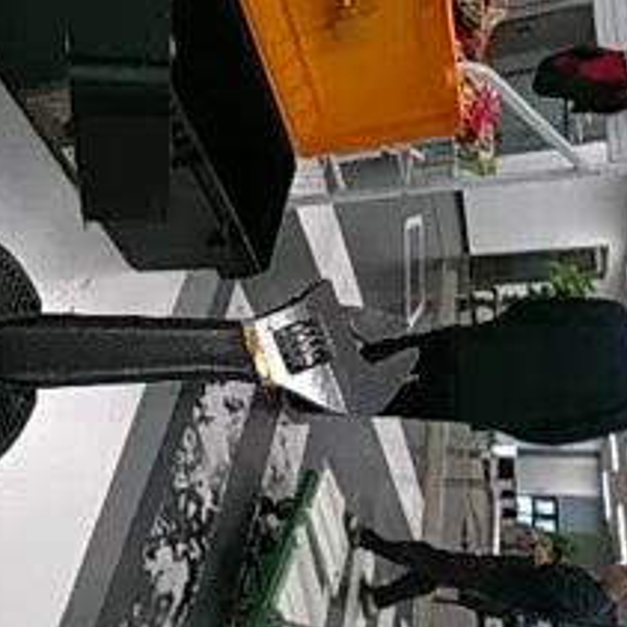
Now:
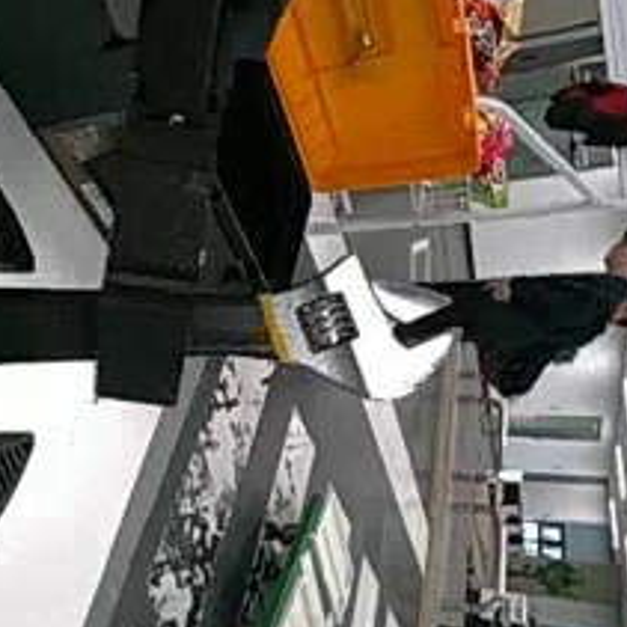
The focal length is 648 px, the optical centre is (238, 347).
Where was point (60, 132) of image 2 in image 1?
[41, 94]
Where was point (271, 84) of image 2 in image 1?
[252, 45]
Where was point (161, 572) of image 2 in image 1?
[157, 545]
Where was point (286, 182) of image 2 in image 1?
[270, 155]
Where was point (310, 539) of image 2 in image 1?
[305, 513]
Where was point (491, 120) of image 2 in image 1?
[479, 86]
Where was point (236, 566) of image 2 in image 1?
[232, 539]
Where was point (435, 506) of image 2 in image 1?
[429, 482]
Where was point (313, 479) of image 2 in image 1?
[307, 456]
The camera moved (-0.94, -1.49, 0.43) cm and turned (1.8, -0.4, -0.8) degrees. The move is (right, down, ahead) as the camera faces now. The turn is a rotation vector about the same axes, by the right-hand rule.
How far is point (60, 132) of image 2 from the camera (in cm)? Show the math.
Same point in image 1: (41, 94)
Lens distortion: small
Corrected for the turn = (41, 94) rotated by (-1.8, 0.4, 0.8) degrees = (52, 115)
Shift in y = 115 - 132 = -17 px
Pixels from centre = 115 - 347 = -232 px
Depth = (focal length · move down - pixels from centre · move ahead) / shift = (648 · (-1.49) - (-232) · 0.43) / (-17) = (-965.52 - (-99.76)) / (-17) = -865.76 / (-17) = 50.9 cm
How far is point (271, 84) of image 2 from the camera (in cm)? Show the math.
Same point in image 1: (252, 45)
Lens distortion: small
Corrected for the turn = (252, 45) rotated by (-1.8, 0.4, 0.8) degrees = (260, 70)
Shift in y = 70 - 84 = -14 px
Pixels from centre = 70 - 347 = -277 px
Depth = (focal length · move down - pixels from centre · move ahead) / shift = (648 · (-1.49) - (-277) · 0.43) / (-14) = (-965.52 - (-119.11)) / (-14) = -846.41 / (-14) = 60.5 cm
